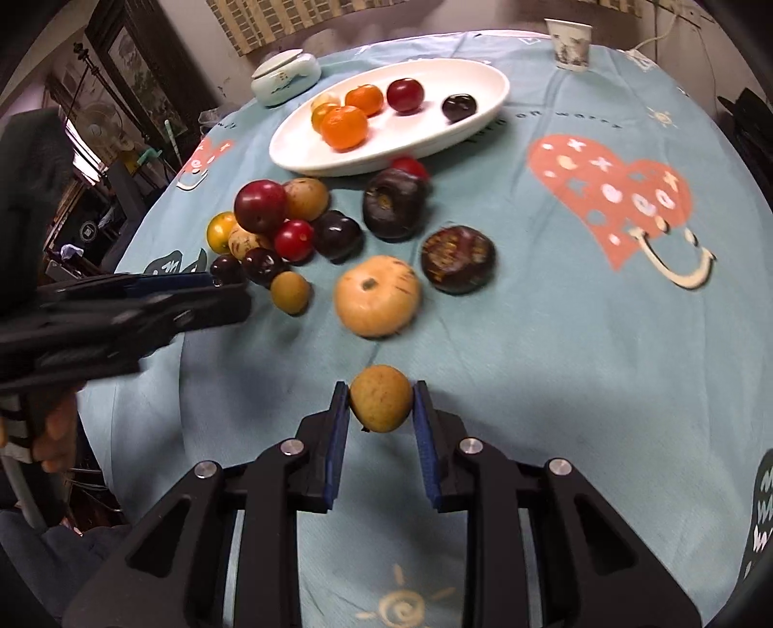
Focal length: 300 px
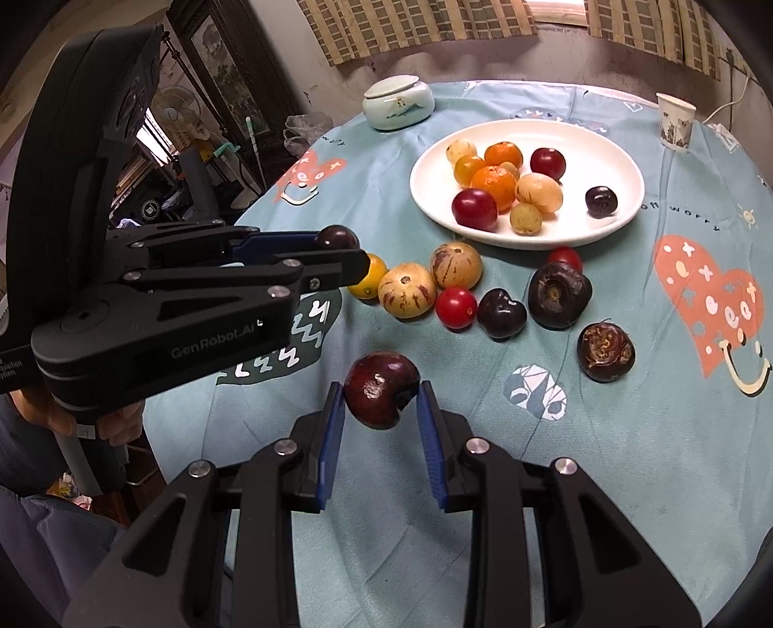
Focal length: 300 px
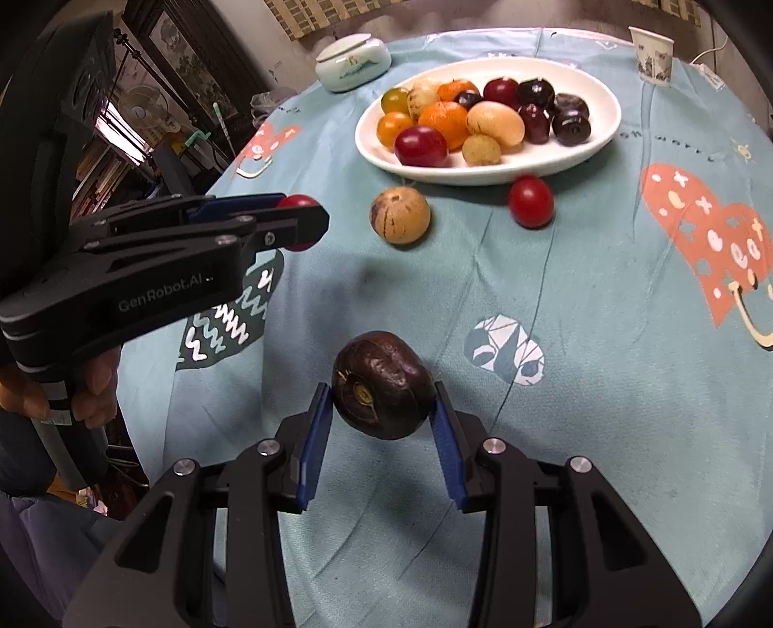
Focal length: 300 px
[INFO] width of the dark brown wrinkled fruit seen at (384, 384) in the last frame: 43 mm.
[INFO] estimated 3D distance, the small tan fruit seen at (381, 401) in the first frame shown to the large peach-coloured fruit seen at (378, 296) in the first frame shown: 55 mm.
